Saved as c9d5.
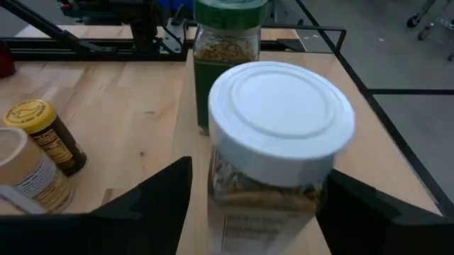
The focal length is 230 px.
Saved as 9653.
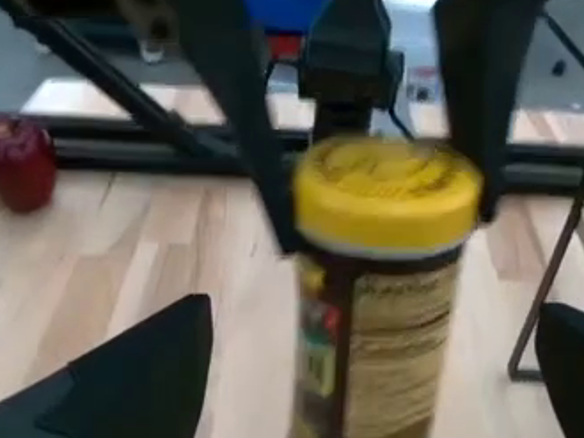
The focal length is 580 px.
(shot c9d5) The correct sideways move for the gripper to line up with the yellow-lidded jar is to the left.
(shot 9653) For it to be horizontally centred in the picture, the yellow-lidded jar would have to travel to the left.
